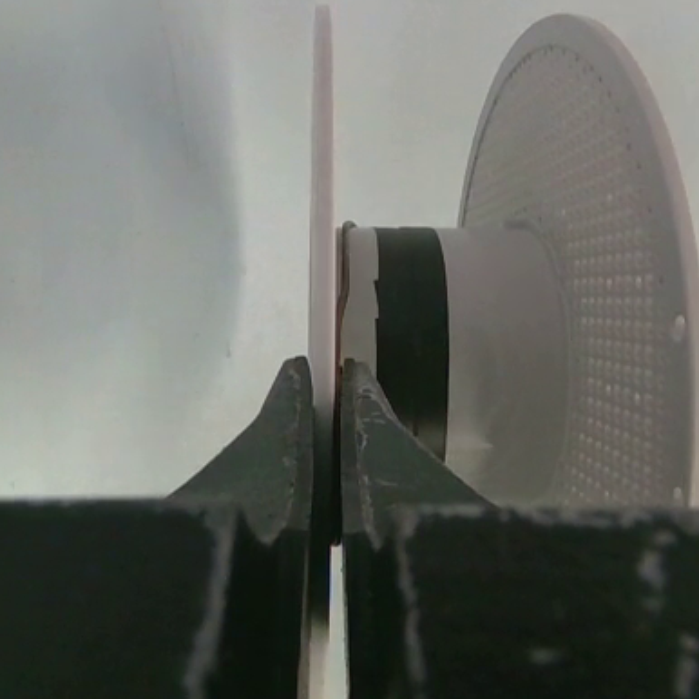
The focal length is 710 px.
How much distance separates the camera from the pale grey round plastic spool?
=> 6.2 in
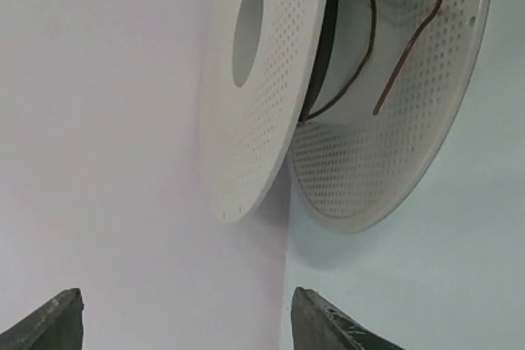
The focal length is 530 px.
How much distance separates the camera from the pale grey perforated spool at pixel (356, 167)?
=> 10.8 in
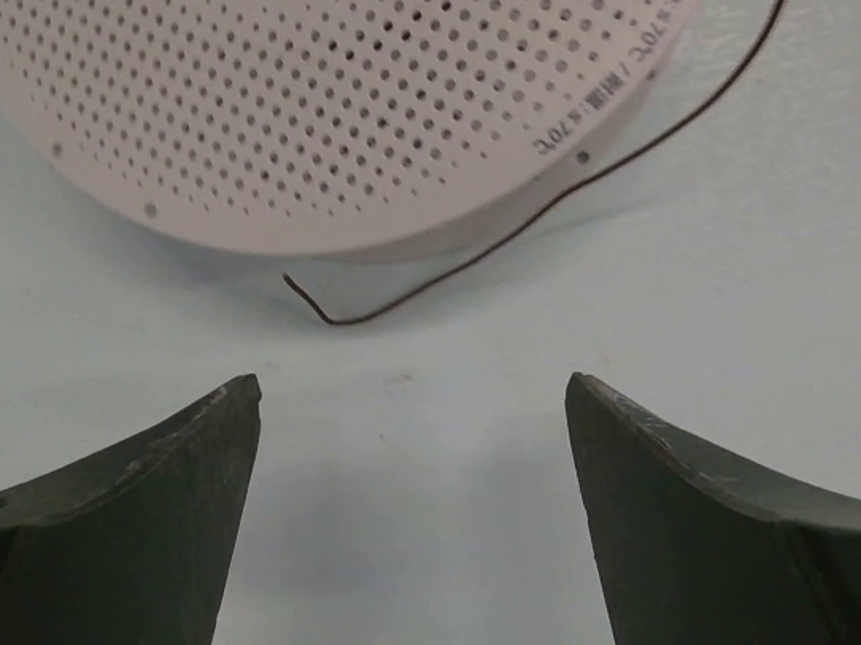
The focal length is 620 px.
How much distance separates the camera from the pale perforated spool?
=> 5.4 in
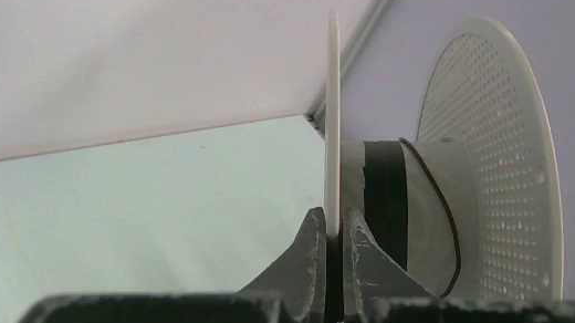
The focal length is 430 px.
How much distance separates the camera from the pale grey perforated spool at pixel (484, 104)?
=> 7.1 in
